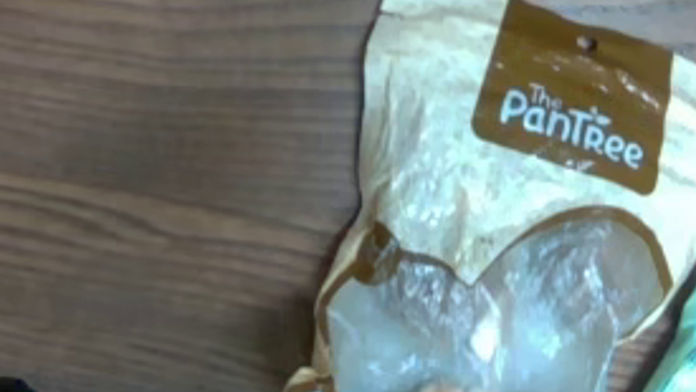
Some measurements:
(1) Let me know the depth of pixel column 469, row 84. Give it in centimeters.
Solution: 28.4cm
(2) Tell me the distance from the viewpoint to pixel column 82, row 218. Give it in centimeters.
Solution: 32.0cm
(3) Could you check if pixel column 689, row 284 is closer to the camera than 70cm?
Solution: yes
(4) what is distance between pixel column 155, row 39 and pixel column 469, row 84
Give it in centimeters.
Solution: 11.9cm
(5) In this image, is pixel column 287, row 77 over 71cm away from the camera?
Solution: no
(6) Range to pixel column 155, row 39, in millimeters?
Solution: 314mm
